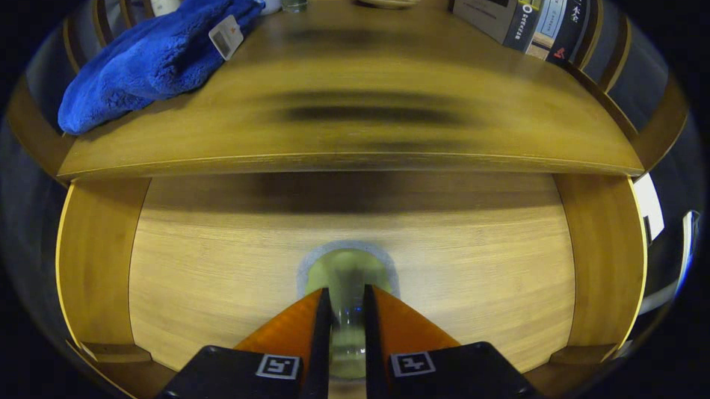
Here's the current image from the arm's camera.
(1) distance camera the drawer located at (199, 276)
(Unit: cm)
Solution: about 18.8 centimeters
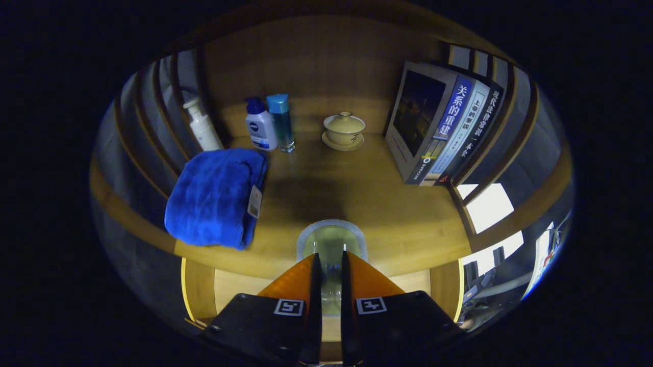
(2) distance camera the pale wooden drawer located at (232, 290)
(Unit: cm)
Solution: about 26.2 centimeters
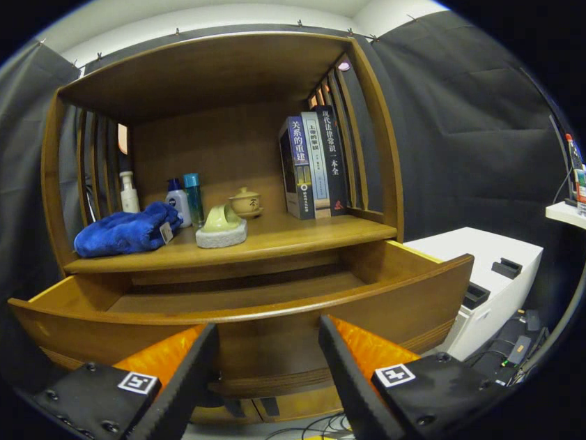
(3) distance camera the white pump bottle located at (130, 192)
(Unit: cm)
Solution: about 48.3 centimeters
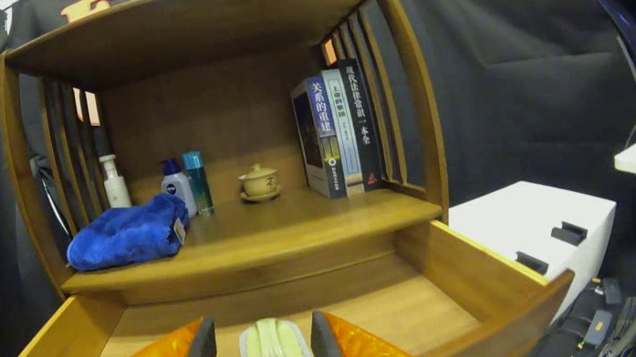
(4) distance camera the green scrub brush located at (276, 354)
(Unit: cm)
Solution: about 26.2 centimeters
